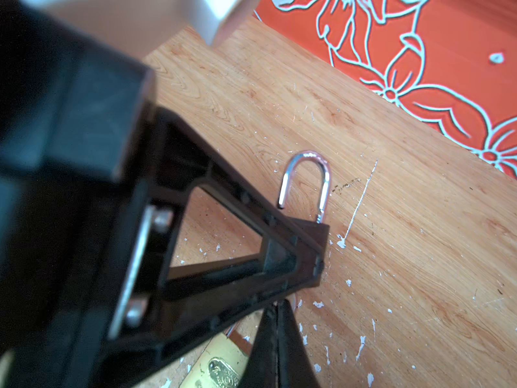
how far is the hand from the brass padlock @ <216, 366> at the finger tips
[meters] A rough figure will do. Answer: 0.13 meters, roughly.
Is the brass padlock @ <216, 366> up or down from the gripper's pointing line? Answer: Move the gripper down.
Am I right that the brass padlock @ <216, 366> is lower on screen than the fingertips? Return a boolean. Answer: True.
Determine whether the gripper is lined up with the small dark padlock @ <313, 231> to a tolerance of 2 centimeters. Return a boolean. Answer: False
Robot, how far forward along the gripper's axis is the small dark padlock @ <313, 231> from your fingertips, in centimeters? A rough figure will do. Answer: Estimated 2 centimeters.
